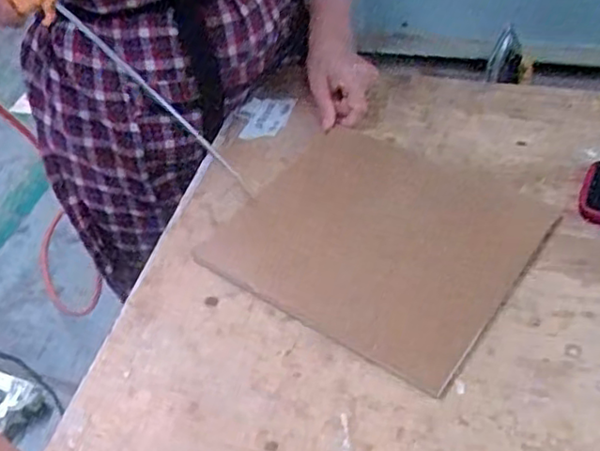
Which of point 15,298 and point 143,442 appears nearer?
point 143,442

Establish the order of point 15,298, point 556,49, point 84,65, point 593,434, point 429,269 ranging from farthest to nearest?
point 556,49 → point 15,298 → point 84,65 → point 429,269 → point 593,434

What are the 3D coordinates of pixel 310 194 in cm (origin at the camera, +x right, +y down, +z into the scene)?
(1.0, -3.1, 65.5)

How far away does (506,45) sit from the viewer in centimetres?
189.2

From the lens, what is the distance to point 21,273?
5.373 feet

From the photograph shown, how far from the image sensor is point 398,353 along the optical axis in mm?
505

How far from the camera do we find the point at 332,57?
0.772 meters

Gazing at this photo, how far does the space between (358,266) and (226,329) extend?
0.410 feet

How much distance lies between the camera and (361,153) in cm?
68.5

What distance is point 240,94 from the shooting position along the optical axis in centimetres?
74.1

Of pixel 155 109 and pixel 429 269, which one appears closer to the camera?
pixel 429 269

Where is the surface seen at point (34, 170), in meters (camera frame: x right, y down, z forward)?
(-0.744, -0.154, 1.846)

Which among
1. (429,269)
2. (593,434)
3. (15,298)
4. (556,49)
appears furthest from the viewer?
(556,49)

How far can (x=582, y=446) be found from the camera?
0.445 meters

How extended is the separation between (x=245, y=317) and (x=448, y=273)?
17.3cm

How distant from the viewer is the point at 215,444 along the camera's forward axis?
0.467 meters

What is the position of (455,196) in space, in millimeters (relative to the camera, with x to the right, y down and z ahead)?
(148, -27, 632)

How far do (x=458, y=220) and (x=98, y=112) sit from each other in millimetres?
397

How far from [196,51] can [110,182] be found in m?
0.189

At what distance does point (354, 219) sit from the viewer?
61.9cm

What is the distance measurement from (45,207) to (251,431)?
138.3 cm

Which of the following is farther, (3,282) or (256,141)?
(3,282)

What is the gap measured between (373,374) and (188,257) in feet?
0.669
